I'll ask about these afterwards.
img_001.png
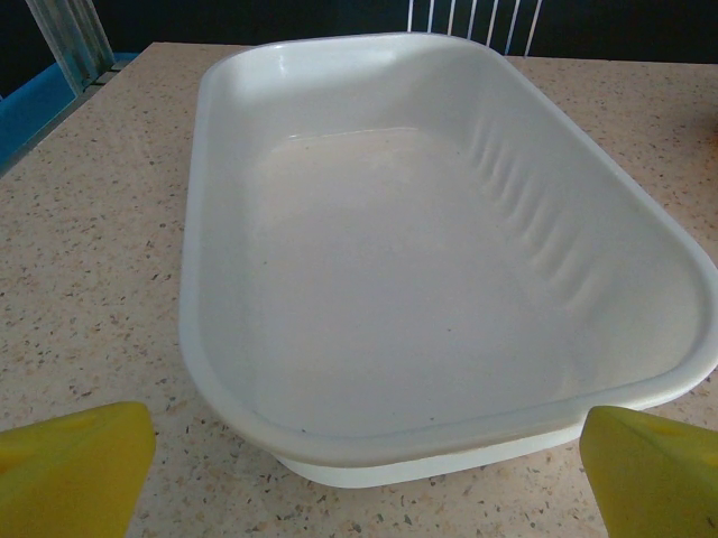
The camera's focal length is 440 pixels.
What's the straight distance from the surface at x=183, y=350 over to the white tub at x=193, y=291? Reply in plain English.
The white tub at x=193, y=291 lies at a distance from the surface at x=183, y=350 of about 19 mm.
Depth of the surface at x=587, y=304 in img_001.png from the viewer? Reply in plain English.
The surface at x=587, y=304 in img_001.png lies at roughly 192 mm from the camera.
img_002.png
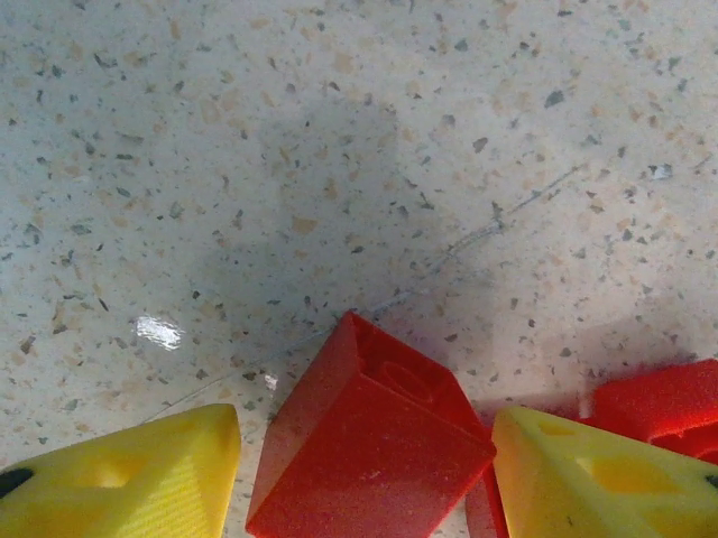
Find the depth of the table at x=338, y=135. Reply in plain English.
The distance between the lens and the table at x=338, y=135 is 93 mm.
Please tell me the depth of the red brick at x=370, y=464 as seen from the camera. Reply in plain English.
From where the picture was taken, the red brick at x=370, y=464 is about 81 mm away.
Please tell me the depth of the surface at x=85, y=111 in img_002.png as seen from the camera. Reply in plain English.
Looking through the camera, the surface at x=85, y=111 in img_002.png is about 89 mm away.
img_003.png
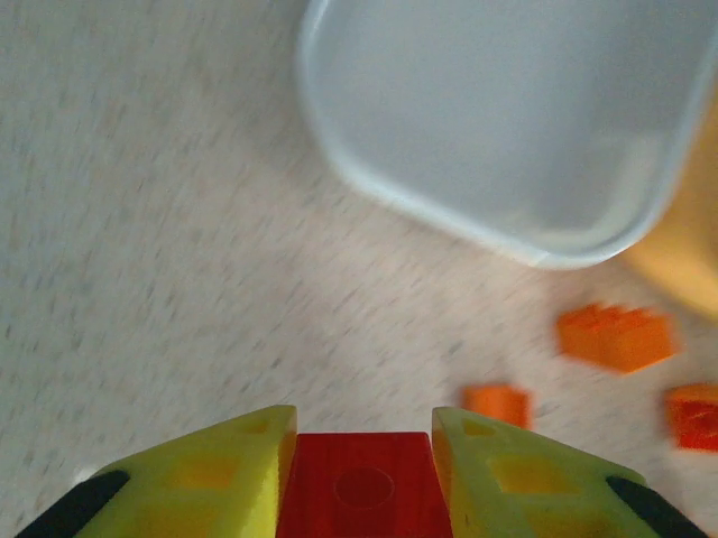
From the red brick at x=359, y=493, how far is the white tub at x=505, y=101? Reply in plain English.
The actual distance between the red brick at x=359, y=493 and the white tub at x=505, y=101 is close to 219 mm.
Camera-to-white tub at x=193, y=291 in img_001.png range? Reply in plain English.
Looking through the camera, the white tub at x=193, y=291 in img_001.png is about 126 mm away.
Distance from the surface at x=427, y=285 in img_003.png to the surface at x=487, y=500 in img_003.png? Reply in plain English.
As the crow flies, the surface at x=487, y=500 in img_003.png to the surface at x=427, y=285 in img_003.png is 177 mm.
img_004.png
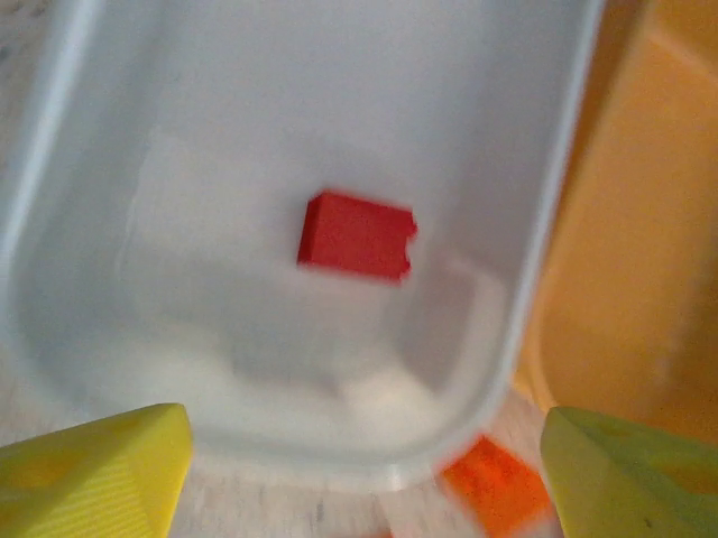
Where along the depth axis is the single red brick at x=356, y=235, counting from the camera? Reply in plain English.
The picture puts the single red brick at x=356, y=235 at a depth of 172 mm.
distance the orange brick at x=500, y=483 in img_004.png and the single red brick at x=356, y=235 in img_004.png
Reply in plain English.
From the orange brick at x=500, y=483 in img_004.png to the single red brick at x=356, y=235 in img_004.png it is 119 mm.
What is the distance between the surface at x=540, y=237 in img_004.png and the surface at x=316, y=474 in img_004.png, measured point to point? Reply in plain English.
The surface at x=540, y=237 in img_004.png and the surface at x=316, y=474 in img_004.png sit about 111 mm from each other.
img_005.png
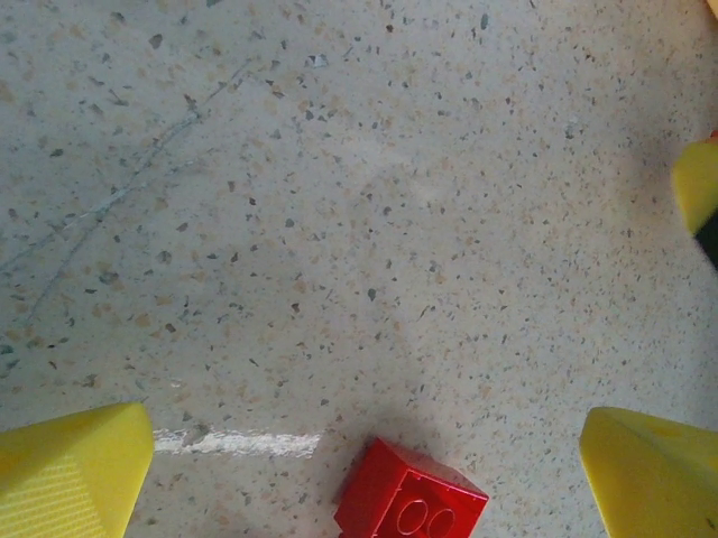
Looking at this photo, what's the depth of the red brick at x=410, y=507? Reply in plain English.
In this image, the depth of the red brick at x=410, y=507 is roughly 151 mm.
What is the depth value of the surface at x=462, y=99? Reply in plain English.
The range from the camera to the surface at x=462, y=99 is 155 mm.
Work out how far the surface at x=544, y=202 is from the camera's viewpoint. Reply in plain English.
From the viewpoint of this photo, the surface at x=544, y=202 is 186 mm away.
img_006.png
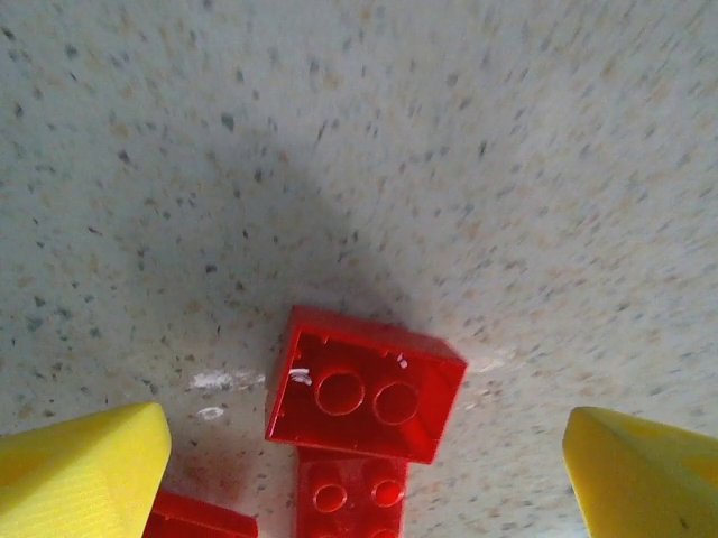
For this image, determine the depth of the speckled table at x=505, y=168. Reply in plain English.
Relative to the camera, the speckled table at x=505, y=168 sits at a depth of 132 mm.
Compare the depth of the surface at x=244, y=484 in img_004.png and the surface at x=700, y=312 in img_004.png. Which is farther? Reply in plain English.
For the surface at x=244, y=484 in img_004.png versus the surface at x=700, y=312 in img_004.png, the deeper object is the surface at x=700, y=312 in img_004.png.
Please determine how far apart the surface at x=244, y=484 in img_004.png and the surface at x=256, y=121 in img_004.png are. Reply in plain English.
The distance separating the surface at x=244, y=484 in img_004.png and the surface at x=256, y=121 in img_004.png is roughly 161 mm.
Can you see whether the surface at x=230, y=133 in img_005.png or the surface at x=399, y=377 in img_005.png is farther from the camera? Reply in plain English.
Between the surface at x=230, y=133 in img_005.png and the surface at x=399, y=377 in img_005.png, the greater distance from the camera belongs to the surface at x=399, y=377 in img_005.png.
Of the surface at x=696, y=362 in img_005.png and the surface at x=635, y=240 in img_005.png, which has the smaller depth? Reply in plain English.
The nearer to the camera, of the surface at x=696, y=362 in img_005.png and the surface at x=635, y=240 in img_005.png, is the surface at x=635, y=240 in img_005.png.
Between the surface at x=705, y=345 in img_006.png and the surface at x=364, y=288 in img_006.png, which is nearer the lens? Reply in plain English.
Depth-wise, of the surface at x=364, y=288 in img_006.png and the surface at x=705, y=345 in img_006.png, the nearer is the surface at x=364, y=288 in img_006.png.
